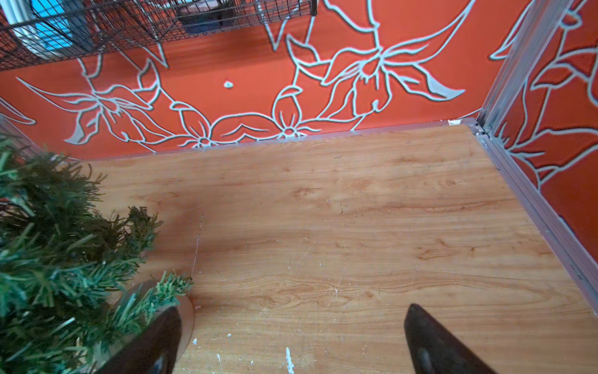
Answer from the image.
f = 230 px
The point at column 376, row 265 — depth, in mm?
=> The distance between the lens and the point at column 376, row 265 is 356 millimeters.
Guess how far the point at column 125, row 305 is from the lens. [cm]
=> From the viewpoint of this photo, the point at column 125, row 305 is 20 centimeters away.
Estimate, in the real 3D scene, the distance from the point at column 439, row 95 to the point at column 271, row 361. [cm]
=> A straight line from the point at column 439, row 95 to the point at column 271, row 361 would be 58 centimeters long.
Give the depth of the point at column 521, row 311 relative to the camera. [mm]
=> From the viewpoint of this photo, the point at column 521, row 311 is 296 millimeters away.
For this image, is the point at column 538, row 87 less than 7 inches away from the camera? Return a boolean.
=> false
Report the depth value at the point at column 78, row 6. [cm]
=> Relative to the camera, the point at column 78, row 6 sits at a depth of 32 centimeters.
